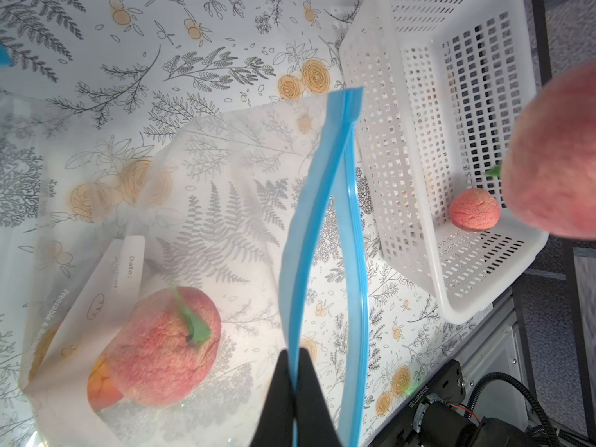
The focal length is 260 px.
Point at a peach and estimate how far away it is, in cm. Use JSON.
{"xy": [475, 208], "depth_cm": 38.2}
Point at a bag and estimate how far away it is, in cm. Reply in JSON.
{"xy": [149, 361], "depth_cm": 17.7}
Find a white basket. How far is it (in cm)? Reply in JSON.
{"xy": [438, 33], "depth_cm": 38.1}
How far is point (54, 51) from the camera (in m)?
0.197
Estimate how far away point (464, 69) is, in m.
0.391
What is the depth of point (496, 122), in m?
0.385
